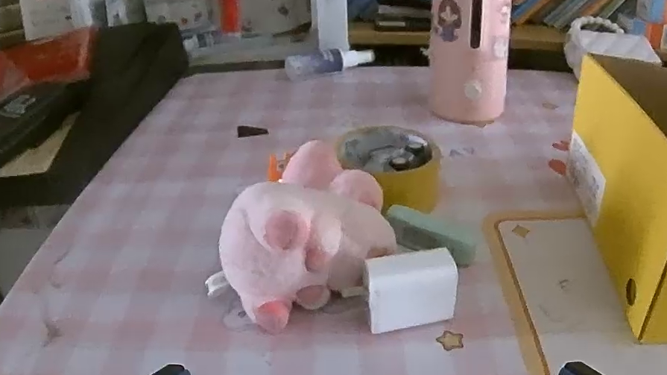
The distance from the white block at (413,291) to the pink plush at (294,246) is 7.2 centimetres.
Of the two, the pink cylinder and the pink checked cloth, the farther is the pink cylinder.
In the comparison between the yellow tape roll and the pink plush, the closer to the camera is the pink plush.
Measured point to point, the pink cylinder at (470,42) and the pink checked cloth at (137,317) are 39.9 centimetres apart.
